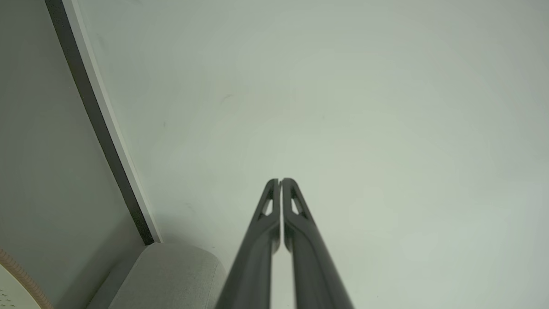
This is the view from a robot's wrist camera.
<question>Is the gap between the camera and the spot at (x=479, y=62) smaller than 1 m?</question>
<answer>yes</answer>
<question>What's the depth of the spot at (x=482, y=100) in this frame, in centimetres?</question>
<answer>54.6 cm</answer>
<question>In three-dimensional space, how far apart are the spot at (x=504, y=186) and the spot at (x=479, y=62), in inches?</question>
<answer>16.7 in</answer>
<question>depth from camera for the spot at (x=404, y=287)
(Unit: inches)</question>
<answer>36.3 in</answer>
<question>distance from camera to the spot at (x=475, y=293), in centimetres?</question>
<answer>92.4 cm</answer>
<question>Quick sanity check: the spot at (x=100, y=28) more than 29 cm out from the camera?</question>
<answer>yes</answer>
